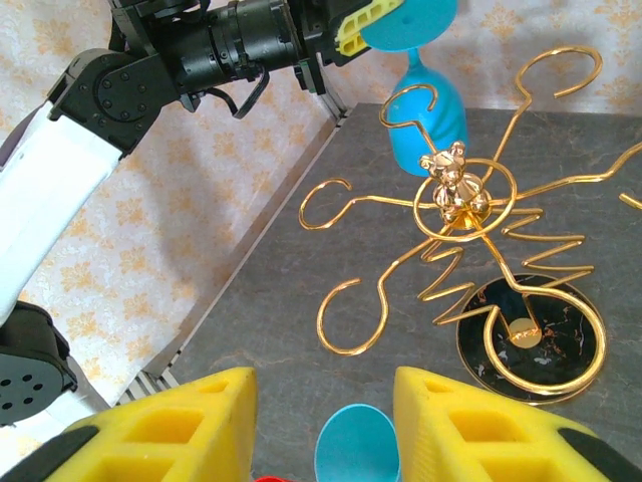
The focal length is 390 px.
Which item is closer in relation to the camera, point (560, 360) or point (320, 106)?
point (560, 360)

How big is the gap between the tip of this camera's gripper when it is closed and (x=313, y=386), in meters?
0.52

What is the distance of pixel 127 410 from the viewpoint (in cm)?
6.9

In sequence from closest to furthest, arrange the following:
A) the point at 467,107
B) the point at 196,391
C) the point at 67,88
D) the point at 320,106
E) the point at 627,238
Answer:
1. the point at 196,391
2. the point at 67,88
3. the point at 627,238
4. the point at 467,107
5. the point at 320,106

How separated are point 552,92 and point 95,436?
0.70 meters

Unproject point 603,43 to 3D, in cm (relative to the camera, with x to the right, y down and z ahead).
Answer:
(35.2, -24.5, 49.2)

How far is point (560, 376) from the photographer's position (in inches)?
16.13

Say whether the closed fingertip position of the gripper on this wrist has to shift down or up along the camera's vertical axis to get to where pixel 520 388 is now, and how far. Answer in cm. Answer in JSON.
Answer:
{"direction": "down", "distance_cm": 12.9}

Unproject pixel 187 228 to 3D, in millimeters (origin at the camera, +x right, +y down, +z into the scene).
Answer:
(-278, -19, 788)

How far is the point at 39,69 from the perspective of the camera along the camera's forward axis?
56.4 centimetres

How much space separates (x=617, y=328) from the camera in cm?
42.3

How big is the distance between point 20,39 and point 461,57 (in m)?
0.65

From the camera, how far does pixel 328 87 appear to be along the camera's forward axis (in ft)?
2.95

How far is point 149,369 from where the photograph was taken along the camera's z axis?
31.82 inches

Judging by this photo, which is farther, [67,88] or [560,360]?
[560,360]

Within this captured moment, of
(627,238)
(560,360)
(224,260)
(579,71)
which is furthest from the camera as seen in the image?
(224,260)

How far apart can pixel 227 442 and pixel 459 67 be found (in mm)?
711

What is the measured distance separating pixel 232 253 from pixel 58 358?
547 millimetres

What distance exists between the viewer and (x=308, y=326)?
2.101ft

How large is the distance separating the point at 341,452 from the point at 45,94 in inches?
24.92

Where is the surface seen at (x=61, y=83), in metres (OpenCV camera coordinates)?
(-0.193, -0.113, 0.285)

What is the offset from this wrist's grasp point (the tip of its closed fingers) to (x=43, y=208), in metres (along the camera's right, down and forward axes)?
(-0.209, -0.057, 0.194)

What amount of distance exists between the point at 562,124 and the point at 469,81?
16.4cm

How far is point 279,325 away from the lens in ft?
2.21

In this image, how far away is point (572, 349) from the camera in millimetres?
416

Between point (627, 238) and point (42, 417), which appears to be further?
point (627, 238)

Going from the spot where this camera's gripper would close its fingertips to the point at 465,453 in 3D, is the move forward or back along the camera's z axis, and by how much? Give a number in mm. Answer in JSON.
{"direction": "back", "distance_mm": 36}
